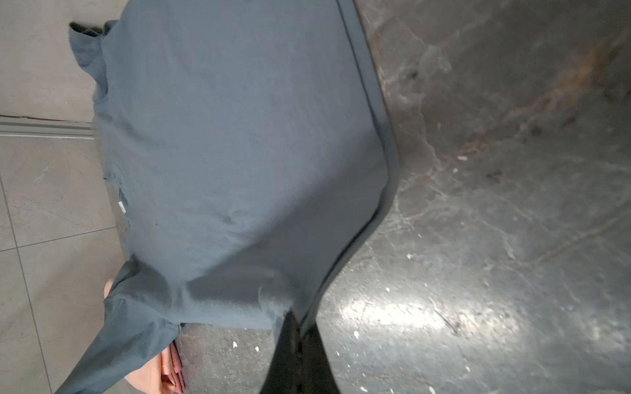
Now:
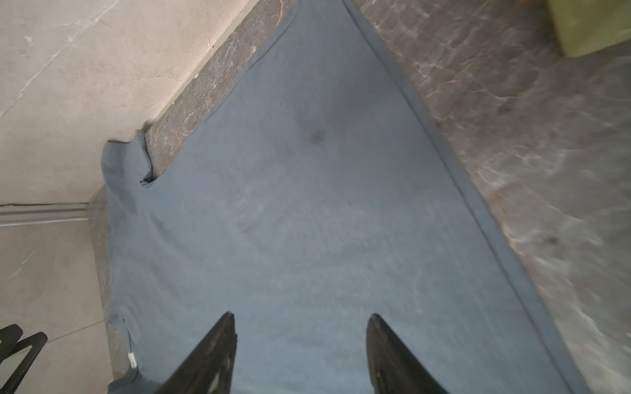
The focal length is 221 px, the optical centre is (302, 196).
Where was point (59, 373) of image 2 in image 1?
[84, 260]
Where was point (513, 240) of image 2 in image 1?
[384, 82]
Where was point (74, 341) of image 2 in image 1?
[94, 238]
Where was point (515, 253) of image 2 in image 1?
[384, 94]
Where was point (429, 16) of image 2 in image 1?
out of view
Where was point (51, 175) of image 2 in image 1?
[49, 87]
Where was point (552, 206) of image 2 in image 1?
[417, 37]
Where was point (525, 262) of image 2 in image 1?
[391, 102]
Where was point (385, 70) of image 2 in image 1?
out of view
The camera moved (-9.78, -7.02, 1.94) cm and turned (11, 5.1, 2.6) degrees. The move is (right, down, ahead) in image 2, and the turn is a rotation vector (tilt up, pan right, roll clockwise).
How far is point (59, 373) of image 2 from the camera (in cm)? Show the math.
Match in image 1: (84, 260)
Lens distortion: small, but non-square pixels can throw off triangulation
Depth by eye ≈ 48.6 cm
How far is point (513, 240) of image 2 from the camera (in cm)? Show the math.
Match in image 1: (384, 82)
Lens distortion: small, but non-square pixels can throw off triangulation
Depth by eye ≈ 14.2 cm
